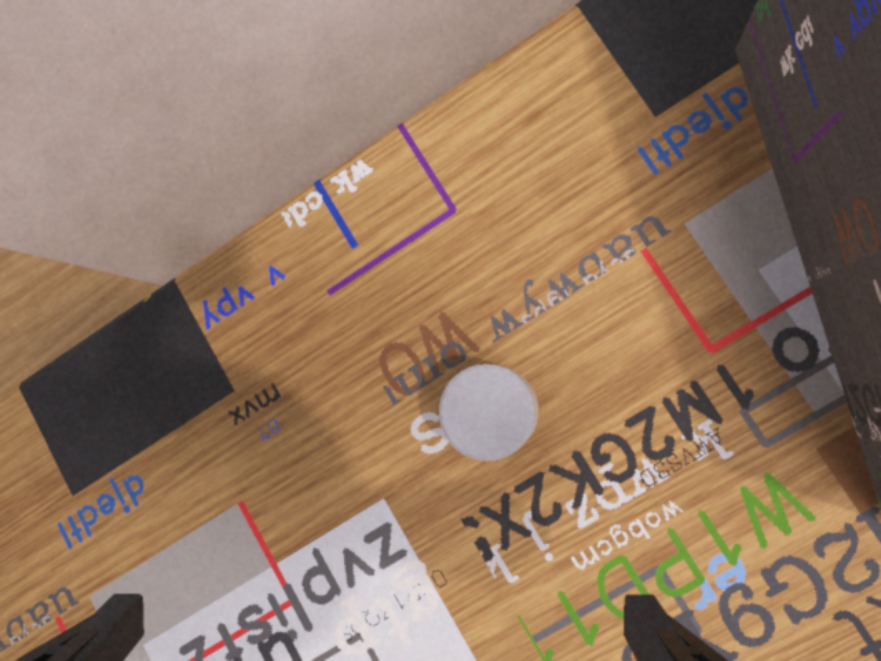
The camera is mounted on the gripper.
Query: Measure how far the cylinder at 487,412 is from the gripper's fingertips. Tell me briefly.
Result: About 5.9 cm straight-line.
Query: how much do we translate the arm in the plane normal to the approach direction to target the spot at 8,488
Tell me briefly.
Result: Slide 12.7 cm left and 0.2 cm up.
Query: In this wrist-cam shot, is the spot at 738,138 on the left or the right side of the fingers? Tell me briefly.
Result: My answer: right.
Query: Relative to my gripper, is the spot at 796,276 on the left or the right? Tell me briefly.
Result: For the spot at 796,276, it's right.
